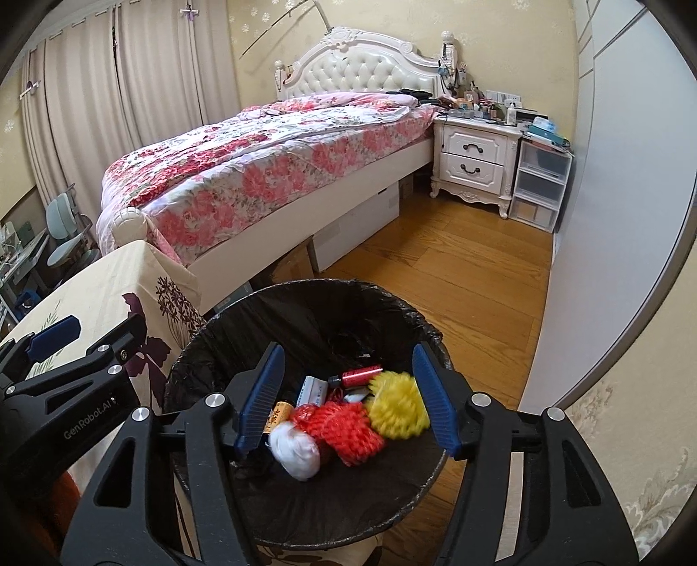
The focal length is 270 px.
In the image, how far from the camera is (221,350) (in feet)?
0.889

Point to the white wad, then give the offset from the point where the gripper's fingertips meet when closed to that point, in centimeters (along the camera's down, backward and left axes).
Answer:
[293, 450], offset (11.7, -7.6, 5.2)

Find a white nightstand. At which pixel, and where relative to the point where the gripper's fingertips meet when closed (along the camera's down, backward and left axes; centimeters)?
[472, 163], offset (-73.7, -123.7, -72.6)

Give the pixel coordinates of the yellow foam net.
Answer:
(396,407)

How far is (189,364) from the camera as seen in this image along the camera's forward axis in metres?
0.237

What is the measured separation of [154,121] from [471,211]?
3.022m

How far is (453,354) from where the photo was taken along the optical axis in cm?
82.9

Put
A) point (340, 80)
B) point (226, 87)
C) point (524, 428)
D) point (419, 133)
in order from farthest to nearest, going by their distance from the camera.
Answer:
point (226, 87)
point (340, 80)
point (419, 133)
point (524, 428)

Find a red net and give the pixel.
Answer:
[344,428]

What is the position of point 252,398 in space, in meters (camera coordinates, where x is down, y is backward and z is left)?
(0.037, -0.076, 0.031)

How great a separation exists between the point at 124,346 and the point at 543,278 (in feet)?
4.590

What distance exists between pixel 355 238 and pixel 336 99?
94.6 cm

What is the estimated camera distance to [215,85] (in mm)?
2153

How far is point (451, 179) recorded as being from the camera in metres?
1.516

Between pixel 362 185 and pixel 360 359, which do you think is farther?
pixel 362 185

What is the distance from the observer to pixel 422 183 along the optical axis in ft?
5.757

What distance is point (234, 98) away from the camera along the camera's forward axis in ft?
7.949

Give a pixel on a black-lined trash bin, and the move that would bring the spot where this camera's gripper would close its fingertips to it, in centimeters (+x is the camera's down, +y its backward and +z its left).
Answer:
(244,305), offset (-0.9, -16.2, 12.2)

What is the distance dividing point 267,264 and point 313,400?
664mm

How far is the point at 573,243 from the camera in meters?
0.738

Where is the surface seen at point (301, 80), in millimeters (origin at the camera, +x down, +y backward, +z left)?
(-1971, -2070, 475)

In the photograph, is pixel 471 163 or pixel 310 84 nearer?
pixel 471 163
